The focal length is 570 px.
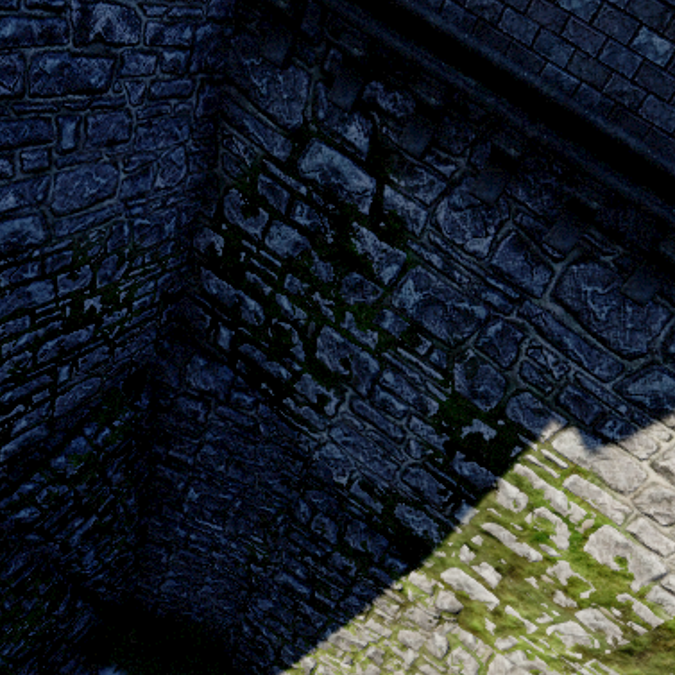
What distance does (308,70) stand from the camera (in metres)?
7.36

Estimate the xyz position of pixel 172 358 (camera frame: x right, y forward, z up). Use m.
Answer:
(-2.88, 10.45, -0.46)

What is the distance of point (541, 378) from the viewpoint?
286 inches

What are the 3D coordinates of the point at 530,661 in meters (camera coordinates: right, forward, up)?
(3.51, 9.44, -5.88)

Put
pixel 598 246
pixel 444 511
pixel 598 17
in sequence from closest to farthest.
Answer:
1. pixel 598 17
2. pixel 598 246
3. pixel 444 511

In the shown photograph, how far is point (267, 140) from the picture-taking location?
8.05 metres

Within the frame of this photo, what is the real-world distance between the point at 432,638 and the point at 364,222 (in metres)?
7.71

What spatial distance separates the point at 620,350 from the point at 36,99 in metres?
6.61

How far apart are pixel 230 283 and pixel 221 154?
1.92 m

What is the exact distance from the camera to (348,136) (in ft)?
24.3

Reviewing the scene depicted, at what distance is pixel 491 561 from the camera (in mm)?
8964

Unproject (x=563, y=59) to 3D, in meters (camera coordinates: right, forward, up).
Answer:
(2.07, 5.45, 2.47)

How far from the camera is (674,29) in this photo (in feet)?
16.2

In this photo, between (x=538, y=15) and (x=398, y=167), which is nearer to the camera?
(x=538, y=15)

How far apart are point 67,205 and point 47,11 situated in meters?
1.97

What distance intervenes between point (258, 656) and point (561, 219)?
11162mm

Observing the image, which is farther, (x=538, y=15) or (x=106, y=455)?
(x=106, y=455)

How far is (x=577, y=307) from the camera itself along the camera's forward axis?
6681 millimetres

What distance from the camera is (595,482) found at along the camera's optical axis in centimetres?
742

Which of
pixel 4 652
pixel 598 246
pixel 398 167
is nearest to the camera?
pixel 598 246

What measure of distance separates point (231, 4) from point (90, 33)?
6.60 feet

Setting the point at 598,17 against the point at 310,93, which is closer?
the point at 598,17

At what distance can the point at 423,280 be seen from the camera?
7621 mm
